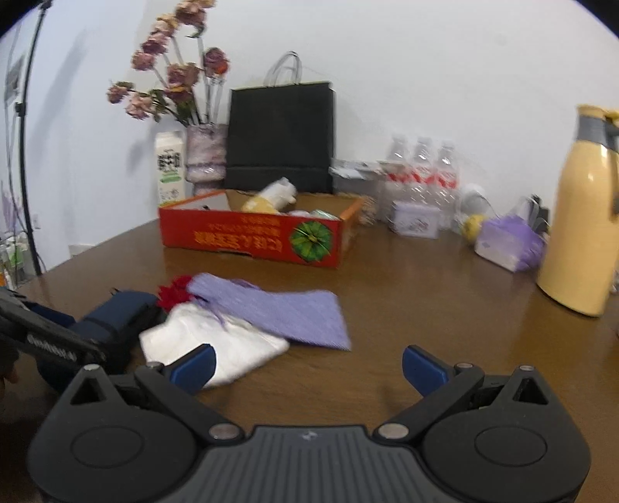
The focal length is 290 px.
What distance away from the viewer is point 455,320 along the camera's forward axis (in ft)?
0.917

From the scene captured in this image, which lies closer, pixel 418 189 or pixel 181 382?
pixel 181 382

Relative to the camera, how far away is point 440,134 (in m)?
0.599

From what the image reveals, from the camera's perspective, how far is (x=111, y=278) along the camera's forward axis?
354 millimetres

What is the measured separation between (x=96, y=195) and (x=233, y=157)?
2.331ft

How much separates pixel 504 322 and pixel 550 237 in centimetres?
20.4

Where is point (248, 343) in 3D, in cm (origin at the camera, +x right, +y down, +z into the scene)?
(-4.8, 5.0, 21.7)

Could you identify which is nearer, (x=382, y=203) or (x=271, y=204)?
(x=271, y=204)

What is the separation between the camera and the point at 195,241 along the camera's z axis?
44.7 cm

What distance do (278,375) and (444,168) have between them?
0.619 meters

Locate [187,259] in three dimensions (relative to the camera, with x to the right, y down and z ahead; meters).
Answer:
(-0.192, -0.032, 0.421)

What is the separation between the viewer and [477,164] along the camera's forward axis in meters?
0.605

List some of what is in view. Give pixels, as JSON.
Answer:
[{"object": "white bag", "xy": [217, 341]}]

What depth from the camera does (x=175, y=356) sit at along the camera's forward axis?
0.186 meters

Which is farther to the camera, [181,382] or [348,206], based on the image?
[348,206]

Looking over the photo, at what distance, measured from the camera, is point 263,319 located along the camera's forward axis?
23.2 cm

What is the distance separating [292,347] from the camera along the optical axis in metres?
0.238

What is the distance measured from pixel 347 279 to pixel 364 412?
0.215 meters
